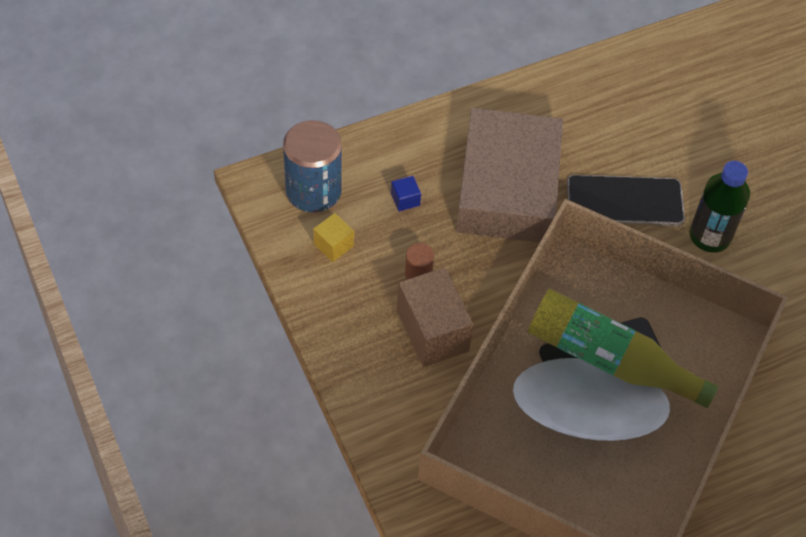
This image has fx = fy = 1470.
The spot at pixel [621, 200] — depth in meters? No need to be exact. 1.9m
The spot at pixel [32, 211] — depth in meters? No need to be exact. 3.0m
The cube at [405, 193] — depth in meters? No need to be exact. 1.9m
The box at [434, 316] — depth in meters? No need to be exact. 1.8m
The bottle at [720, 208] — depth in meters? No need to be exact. 1.8m
